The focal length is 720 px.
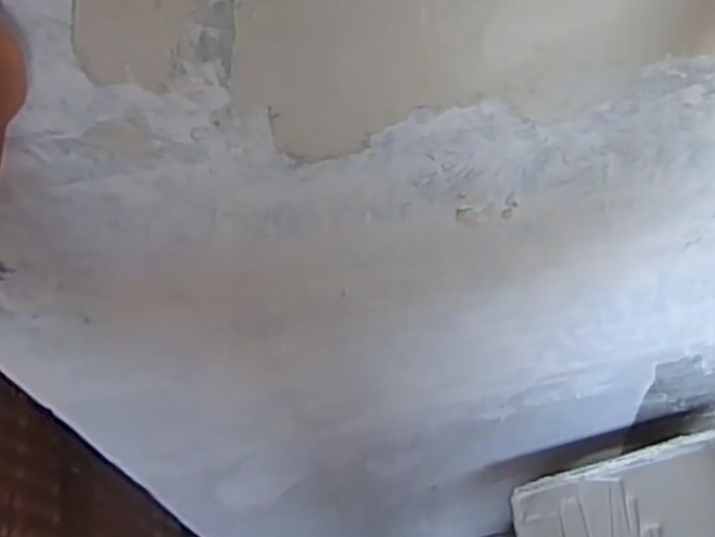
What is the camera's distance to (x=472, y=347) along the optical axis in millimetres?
809

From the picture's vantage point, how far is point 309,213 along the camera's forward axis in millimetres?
571

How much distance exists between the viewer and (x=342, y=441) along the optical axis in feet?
3.207

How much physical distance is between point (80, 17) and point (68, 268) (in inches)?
9.63

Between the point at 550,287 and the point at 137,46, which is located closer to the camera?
the point at 137,46

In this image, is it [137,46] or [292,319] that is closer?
[137,46]

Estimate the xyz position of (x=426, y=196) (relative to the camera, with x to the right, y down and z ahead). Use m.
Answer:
(0.058, -0.059, 0.566)

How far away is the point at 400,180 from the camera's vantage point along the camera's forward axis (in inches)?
21.57

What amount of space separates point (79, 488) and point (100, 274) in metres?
0.664

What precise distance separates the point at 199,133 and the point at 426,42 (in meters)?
0.161

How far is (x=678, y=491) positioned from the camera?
3.350 feet

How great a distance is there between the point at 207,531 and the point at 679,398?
72.9 centimetres

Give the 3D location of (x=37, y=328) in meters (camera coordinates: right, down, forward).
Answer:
(-0.257, 0.044, 0.676)

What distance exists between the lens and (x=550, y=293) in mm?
725

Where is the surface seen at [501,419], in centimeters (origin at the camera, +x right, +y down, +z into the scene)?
(20.1, 20.1, 98.2)

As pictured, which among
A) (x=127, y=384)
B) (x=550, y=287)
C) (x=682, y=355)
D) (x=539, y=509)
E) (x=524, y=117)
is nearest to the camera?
(x=524, y=117)

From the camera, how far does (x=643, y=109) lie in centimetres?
49.6

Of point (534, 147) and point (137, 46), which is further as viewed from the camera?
point (534, 147)

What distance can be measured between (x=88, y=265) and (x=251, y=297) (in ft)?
0.451

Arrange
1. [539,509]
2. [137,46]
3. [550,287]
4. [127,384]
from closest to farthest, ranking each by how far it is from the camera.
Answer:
[137,46] < [550,287] < [127,384] < [539,509]

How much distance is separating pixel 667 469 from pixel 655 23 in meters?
0.808

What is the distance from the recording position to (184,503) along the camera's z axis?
1.083 metres

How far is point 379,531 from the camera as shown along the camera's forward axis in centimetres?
129.5
